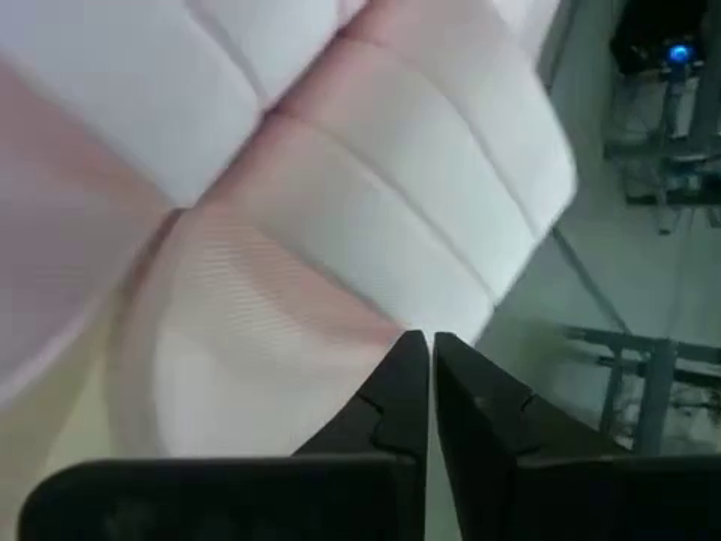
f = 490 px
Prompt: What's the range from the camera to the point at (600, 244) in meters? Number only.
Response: 2.85

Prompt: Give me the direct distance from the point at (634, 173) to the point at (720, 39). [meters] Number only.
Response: 0.86

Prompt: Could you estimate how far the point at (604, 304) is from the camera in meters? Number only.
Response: 2.99

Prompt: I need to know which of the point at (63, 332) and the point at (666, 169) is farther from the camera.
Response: point at (666, 169)

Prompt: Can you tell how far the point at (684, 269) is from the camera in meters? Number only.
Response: 3.85

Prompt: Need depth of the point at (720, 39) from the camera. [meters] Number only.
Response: 2.67

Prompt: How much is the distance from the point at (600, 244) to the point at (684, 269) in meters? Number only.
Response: 1.61

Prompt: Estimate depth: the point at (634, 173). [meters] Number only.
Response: 3.04

